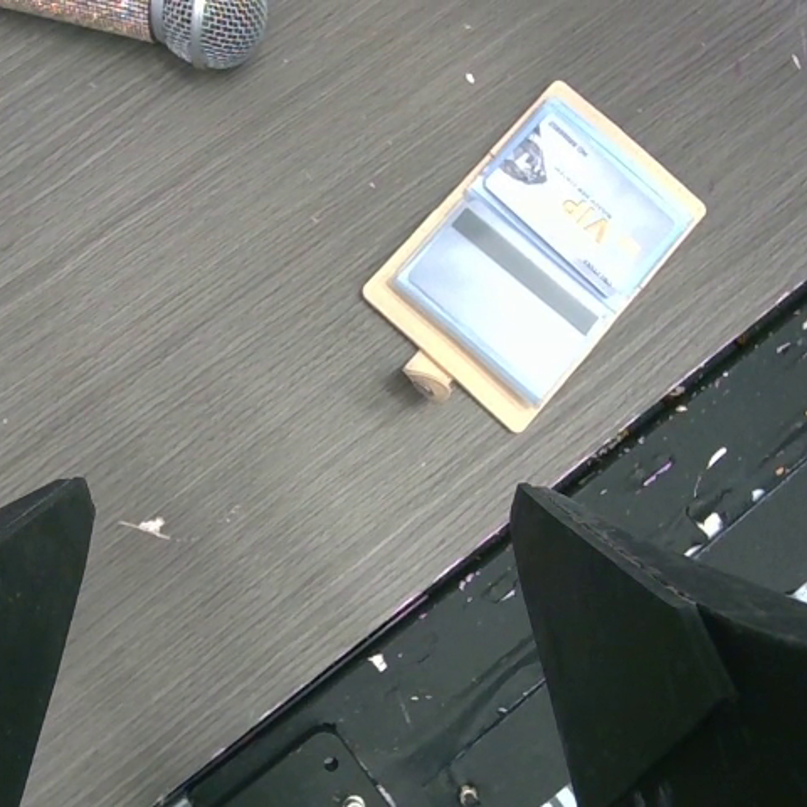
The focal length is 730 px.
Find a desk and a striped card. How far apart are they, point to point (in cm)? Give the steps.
Desk: pixel (21, 253), depth ≈ 34.1 cm
Striped card: pixel (500, 295), depth ≈ 35.2 cm
Offset across the image ≈ 22.9 cm
Depth offset = 35.2 − 34.1 = 1.1 cm
Straight-line distance = √(offset across the image² + depth offset²) = √(22.9² + 1.1²) = 22.9 cm
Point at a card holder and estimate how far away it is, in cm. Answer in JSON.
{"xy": [449, 350], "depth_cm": 35.1}
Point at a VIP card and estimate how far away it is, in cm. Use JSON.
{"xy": [584, 199], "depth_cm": 36.2}
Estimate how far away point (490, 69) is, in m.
0.376
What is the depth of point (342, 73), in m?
0.368
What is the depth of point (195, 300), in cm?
34.6
